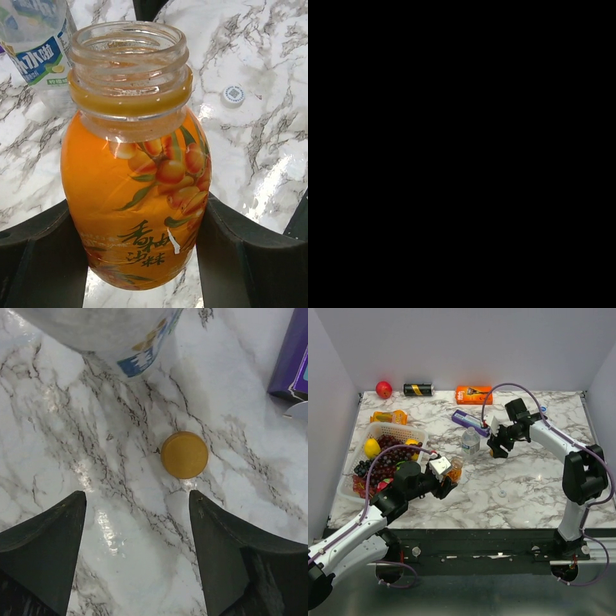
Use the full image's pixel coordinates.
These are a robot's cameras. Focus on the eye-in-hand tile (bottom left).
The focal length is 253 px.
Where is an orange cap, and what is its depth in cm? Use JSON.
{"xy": [183, 456], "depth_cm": 21.1}
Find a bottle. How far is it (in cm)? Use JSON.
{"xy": [107, 330], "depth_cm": 6.6}
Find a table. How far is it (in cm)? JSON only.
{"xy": [23, 435], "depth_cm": 21.9}
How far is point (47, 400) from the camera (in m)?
0.212
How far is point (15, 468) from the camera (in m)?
0.226
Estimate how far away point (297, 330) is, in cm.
18.2
